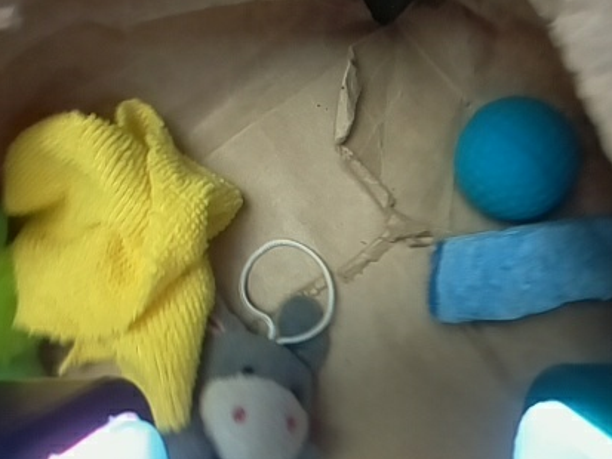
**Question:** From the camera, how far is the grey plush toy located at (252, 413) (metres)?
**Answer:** 0.13 metres from the camera.

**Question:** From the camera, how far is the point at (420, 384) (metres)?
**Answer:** 0.17 metres from the camera.

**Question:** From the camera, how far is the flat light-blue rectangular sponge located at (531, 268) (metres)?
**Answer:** 0.15 metres from the camera.

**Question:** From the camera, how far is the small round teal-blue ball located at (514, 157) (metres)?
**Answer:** 0.15 metres from the camera.

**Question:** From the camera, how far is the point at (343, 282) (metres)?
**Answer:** 0.17 metres from the camera.

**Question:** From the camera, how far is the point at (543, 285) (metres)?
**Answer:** 0.15 metres from the camera.

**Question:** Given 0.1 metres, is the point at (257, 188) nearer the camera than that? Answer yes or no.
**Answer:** No

